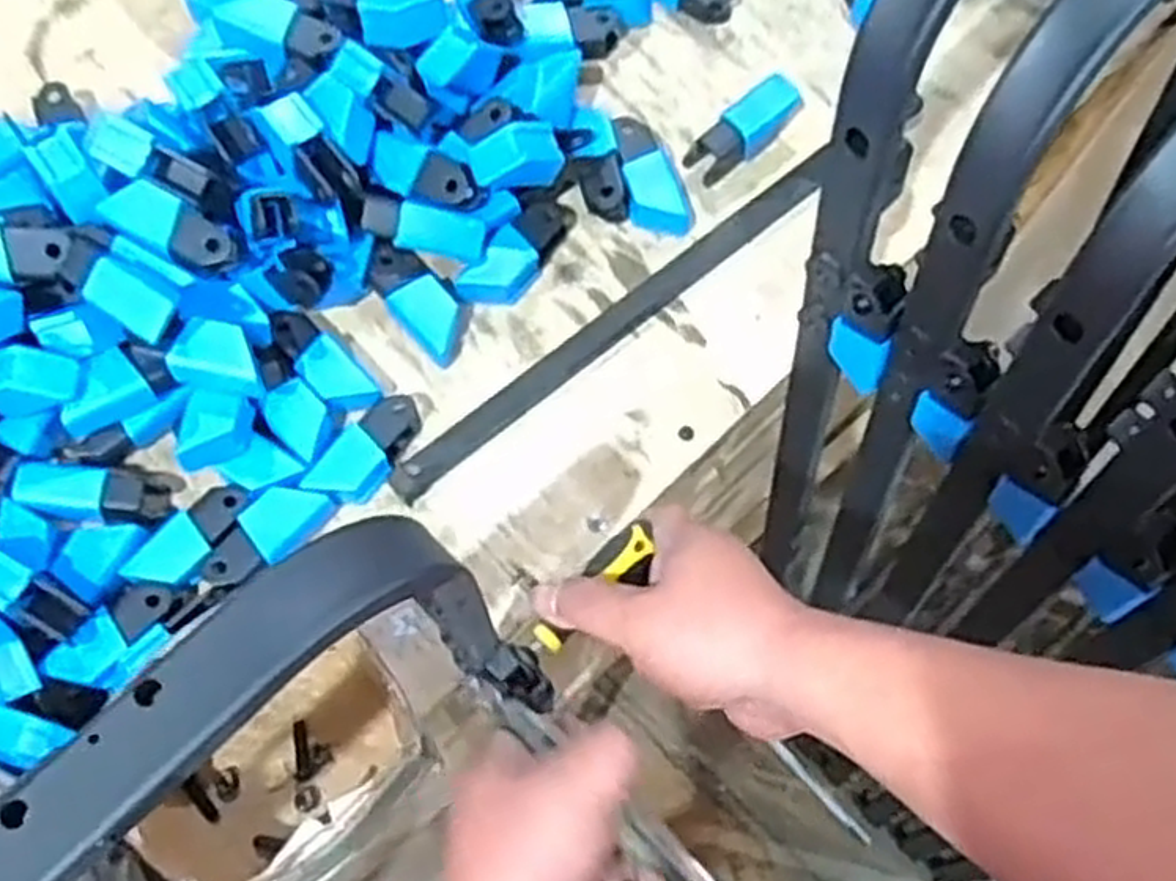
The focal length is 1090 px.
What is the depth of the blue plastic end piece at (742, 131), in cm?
72.8
